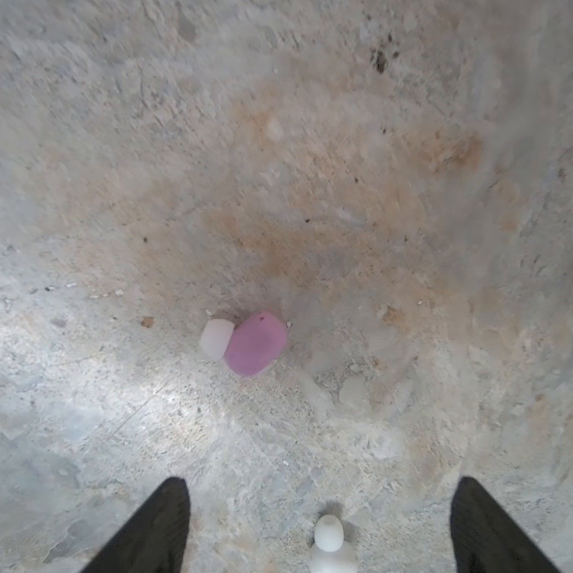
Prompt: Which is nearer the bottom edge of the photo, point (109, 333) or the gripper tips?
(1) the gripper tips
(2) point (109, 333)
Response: (1)

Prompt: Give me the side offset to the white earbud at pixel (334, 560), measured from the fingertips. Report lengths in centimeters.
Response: Right: 1.1 centimetres

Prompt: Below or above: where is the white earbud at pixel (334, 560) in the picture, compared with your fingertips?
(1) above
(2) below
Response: (2)

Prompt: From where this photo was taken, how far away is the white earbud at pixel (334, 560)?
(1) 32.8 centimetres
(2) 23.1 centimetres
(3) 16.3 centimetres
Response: (3)

